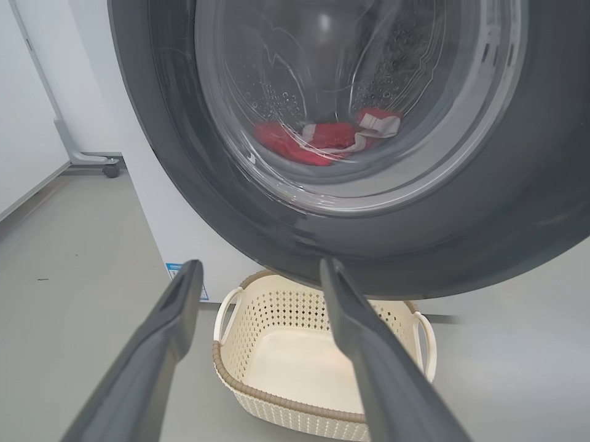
**Does this frame include the cream basket? Answer yes or no.**
yes

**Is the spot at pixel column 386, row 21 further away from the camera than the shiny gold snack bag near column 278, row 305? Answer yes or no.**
can't see any shiny gold snack bag

**What's the depth to the spot at pixel column 345, row 168? In centimetres, please. Don't use digits.**
forty-two centimetres

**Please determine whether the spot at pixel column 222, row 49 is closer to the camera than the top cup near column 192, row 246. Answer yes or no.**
not in view

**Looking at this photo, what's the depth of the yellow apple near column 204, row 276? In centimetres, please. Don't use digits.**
not visible

